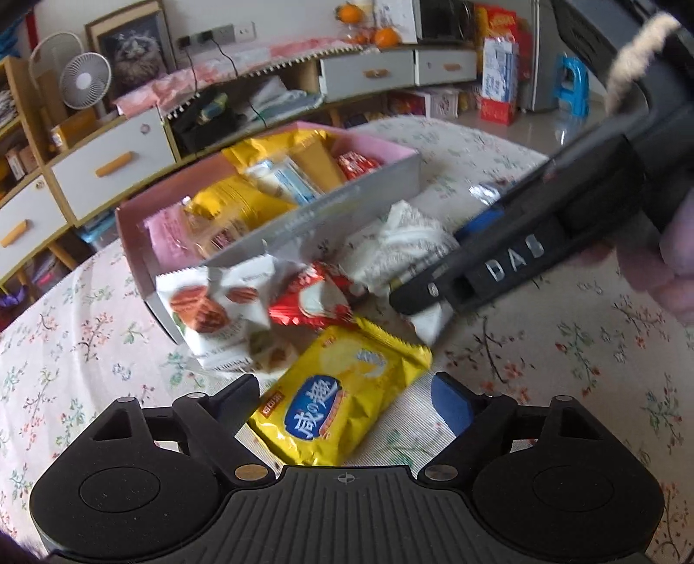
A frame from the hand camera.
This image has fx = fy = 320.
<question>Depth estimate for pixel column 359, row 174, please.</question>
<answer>around 28.0 centimetres</answer>
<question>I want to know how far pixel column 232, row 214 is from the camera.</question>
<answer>around 22.4 centimetres</answer>
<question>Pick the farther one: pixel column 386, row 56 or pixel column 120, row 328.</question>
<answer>pixel column 386, row 56</answer>
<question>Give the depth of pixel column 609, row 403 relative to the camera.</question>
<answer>around 13.7 centimetres</answer>
